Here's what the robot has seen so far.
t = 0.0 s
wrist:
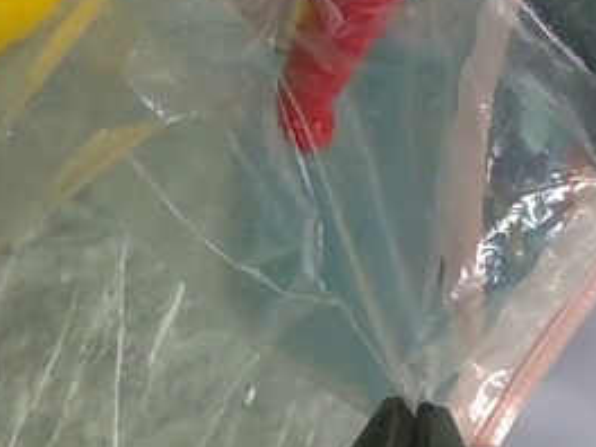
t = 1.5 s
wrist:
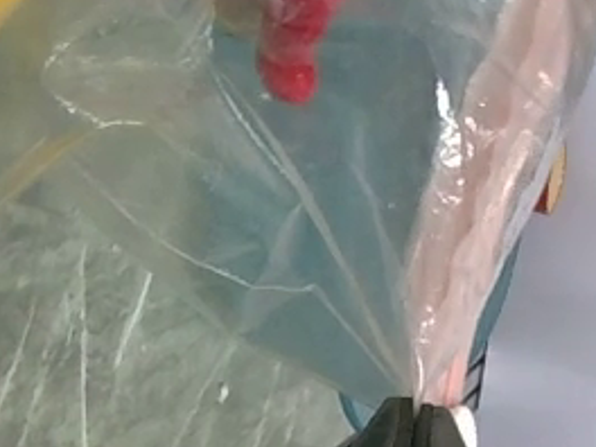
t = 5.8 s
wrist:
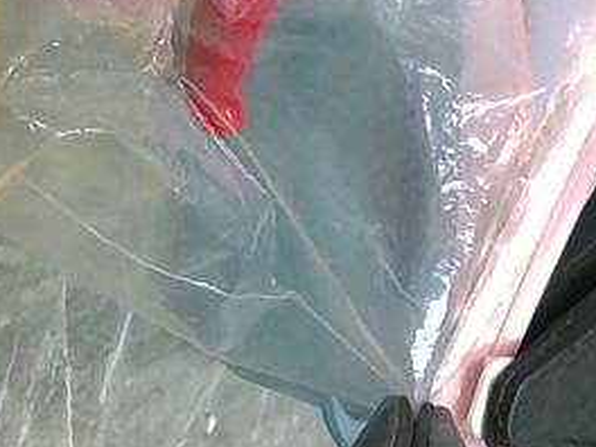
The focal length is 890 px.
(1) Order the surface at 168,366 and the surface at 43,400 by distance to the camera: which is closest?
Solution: surface at 43,400
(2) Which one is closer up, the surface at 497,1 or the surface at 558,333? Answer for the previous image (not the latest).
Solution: surface at 497,1
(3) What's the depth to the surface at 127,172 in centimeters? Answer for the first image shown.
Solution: 29.2
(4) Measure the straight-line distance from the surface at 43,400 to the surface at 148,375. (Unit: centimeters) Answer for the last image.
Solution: 5.6
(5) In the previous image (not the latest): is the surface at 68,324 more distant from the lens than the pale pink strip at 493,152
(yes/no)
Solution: yes
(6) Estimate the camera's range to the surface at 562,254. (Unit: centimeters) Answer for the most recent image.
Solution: 18.4
